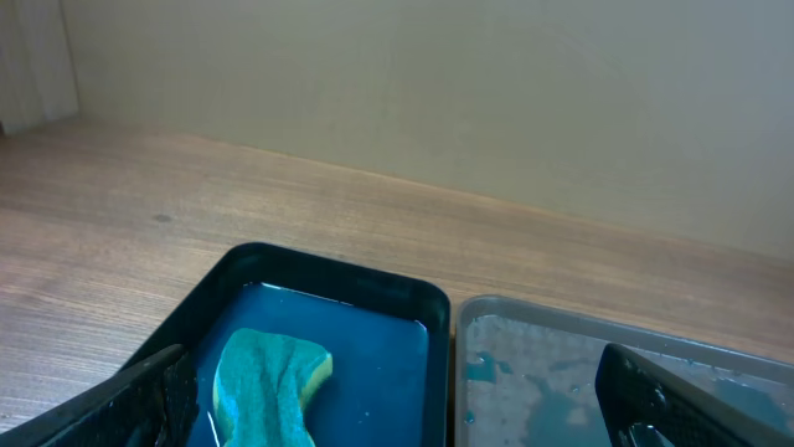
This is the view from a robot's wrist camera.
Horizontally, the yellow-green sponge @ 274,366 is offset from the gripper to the left.
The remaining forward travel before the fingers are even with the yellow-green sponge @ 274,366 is 11.5 centimeters.
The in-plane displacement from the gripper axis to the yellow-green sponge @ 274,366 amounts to 7.6 centimeters to the left and 11.8 centimeters down.
